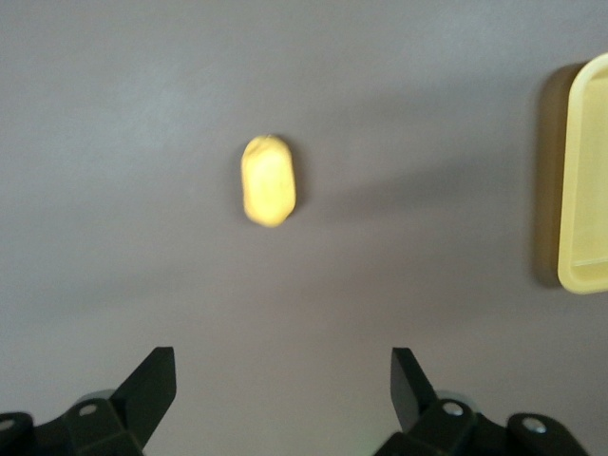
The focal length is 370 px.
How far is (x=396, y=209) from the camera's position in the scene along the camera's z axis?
0.414 m

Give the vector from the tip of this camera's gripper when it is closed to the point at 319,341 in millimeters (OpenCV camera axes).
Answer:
(26, 75, 297)

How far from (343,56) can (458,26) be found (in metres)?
0.116

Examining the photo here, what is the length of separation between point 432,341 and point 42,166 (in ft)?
1.625

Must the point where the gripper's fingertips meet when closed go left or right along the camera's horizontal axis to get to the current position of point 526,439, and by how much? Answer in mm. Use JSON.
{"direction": "right", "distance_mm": 65}

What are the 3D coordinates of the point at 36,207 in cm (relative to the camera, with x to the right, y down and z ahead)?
(-30.1, -2.7, 40.6)

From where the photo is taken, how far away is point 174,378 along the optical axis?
15.3 cm

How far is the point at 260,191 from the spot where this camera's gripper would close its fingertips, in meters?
0.222

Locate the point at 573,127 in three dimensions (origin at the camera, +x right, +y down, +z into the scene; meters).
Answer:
(0.267, -0.104, 0.365)

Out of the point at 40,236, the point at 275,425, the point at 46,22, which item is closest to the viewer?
the point at 46,22

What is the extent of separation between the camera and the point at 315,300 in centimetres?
44.5

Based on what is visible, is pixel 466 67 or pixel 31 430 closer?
pixel 31 430

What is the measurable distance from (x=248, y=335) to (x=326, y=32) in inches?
13.85

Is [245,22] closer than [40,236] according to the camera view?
Yes

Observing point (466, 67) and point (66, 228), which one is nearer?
point (466, 67)

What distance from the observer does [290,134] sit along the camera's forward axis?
389 mm

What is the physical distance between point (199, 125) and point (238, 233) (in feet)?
0.404

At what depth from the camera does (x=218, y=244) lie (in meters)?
0.423

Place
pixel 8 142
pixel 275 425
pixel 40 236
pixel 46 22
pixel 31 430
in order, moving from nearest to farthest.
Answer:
pixel 31 430 → pixel 46 22 → pixel 8 142 → pixel 40 236 → pixel 275 425

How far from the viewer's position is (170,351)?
14.6cm

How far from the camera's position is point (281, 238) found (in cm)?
42.2

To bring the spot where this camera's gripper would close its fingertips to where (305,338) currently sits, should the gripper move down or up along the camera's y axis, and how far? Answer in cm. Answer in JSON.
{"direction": "down", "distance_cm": 7.1}

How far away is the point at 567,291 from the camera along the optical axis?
44.4 cm

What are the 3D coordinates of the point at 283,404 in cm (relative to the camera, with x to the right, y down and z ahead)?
(-3.1, 22.9, 48.8)

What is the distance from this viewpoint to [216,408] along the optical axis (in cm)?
48.8

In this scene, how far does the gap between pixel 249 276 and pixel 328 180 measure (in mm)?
146

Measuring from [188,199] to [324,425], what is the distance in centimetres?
34.8
